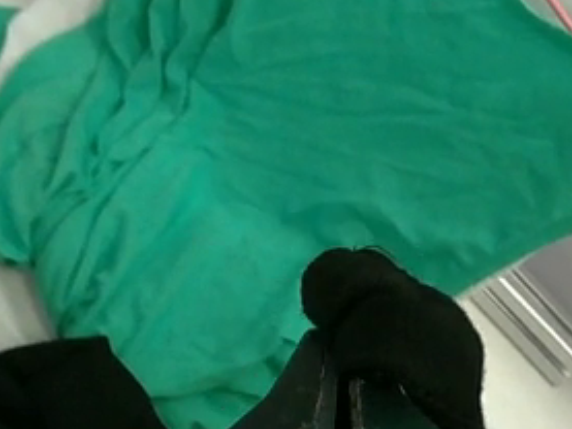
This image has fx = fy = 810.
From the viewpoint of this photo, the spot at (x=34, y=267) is 493 millimeters away.
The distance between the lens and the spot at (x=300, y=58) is 518 millimeters.
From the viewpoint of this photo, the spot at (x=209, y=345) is 476 millimeters away.
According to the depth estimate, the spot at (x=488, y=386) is 645 millimeters from the camera.
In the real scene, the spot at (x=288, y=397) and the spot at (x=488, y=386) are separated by 572 millimeters, point to point.
